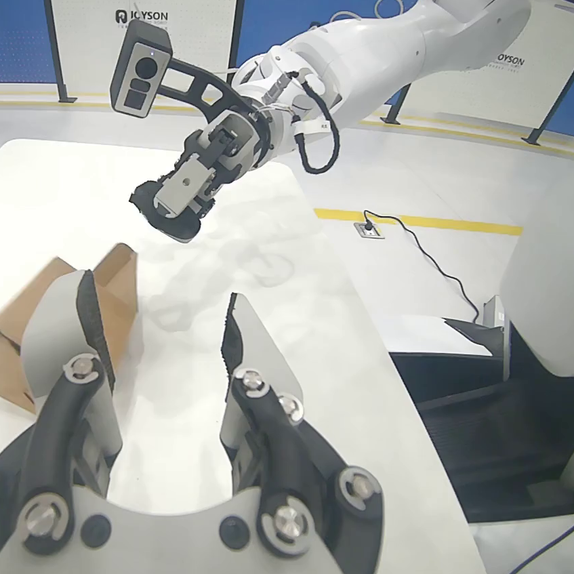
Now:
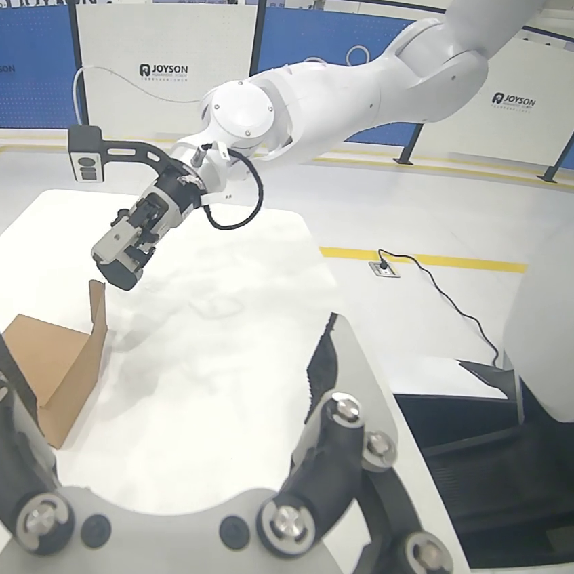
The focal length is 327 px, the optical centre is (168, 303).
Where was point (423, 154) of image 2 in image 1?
[411, 113]
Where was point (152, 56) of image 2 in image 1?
[128, 1]
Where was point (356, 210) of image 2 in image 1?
[343, 170]
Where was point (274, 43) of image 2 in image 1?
out of view
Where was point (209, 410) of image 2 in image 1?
[195, 370]
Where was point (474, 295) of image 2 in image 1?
[456, 256]
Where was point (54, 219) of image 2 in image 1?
[21, 171]
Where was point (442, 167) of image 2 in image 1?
[429, 128]
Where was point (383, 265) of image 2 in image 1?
[368, 226]
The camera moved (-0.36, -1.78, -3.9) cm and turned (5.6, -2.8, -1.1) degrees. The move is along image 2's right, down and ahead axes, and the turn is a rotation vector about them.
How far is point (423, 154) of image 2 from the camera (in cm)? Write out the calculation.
Match in image 1: (411, 113)
Lens distortion: too large to triangulate
Depth ≈ 293.6 cm
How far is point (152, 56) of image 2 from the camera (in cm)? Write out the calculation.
Match in image 1: (128, 1)
Lens distortion: too large to triangulate
Depth ≈ 257.2 cm
